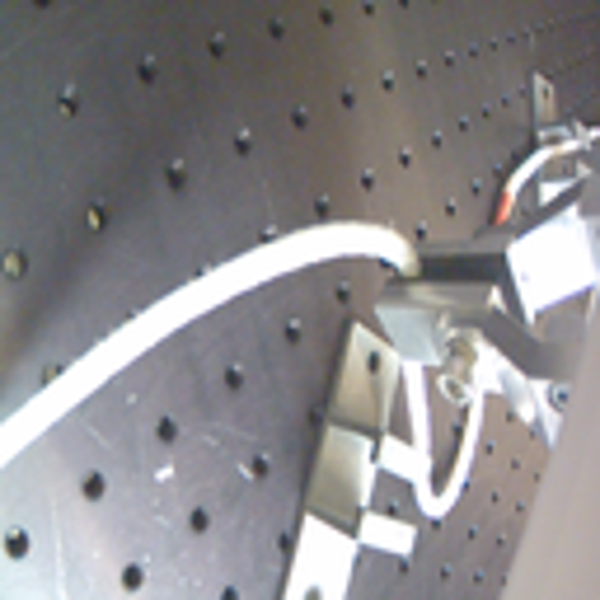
> What's the as-the-crow-flies distance from the spot at pixel [471, 44] to the spot at pixel [316, 433]?
a: 13.2 in b: 6.6 in c: 3.3 in
b
> Of the two, the spot at pixel [433, 39] and the spot at pixel [316, 433], which one is farther back?
a: the spot at pixel [316, 433] b: the spot at pixel [433, 39]
b
> depth from camera for the spot at pixel [185, 564]
a: 11.8 in b: 5.4 in c: 25.8 in
b
> Find the depth of the spot at pixel [161, 138].
a: 1.6 in b: 5.2 in c: 2.9 in
b
> how far away is the spot at pixel [311, 438] from the spot at pixel [161, 138]
a: 6.3 in b: 3.5 in
b
